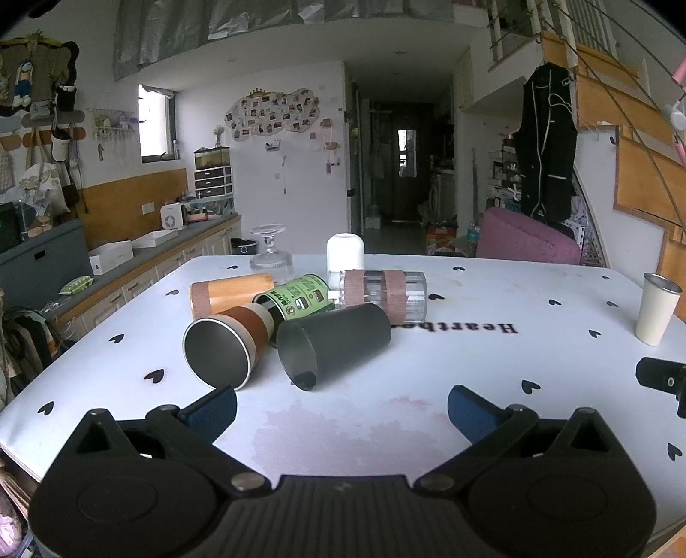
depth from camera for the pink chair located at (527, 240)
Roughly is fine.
Close to 1.01m.

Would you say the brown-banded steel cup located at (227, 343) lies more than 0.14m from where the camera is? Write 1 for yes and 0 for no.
1

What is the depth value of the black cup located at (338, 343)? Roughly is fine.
It's 0.31m away.

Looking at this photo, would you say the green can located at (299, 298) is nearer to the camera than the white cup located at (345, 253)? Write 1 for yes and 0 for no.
1

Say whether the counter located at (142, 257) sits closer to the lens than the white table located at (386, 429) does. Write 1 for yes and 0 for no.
0

